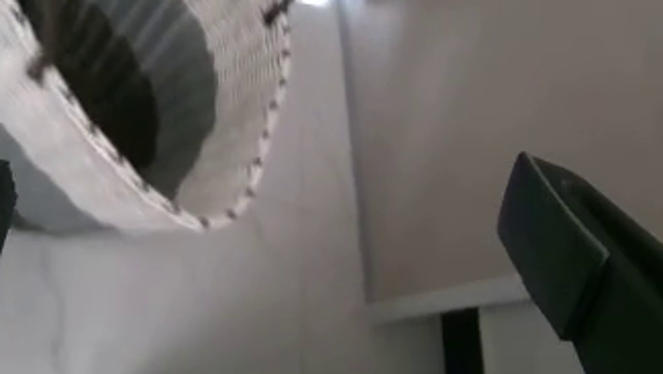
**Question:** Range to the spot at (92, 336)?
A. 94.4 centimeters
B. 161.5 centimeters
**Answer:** A

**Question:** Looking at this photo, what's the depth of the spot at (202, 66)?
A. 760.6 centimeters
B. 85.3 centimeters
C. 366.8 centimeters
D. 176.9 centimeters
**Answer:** B

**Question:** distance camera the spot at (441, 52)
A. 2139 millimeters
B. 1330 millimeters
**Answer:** B

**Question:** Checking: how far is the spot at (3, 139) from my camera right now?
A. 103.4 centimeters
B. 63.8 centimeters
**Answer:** B

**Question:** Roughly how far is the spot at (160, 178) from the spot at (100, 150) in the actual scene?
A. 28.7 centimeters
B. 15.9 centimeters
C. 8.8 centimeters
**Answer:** A

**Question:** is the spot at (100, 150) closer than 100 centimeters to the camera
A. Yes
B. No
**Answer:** A

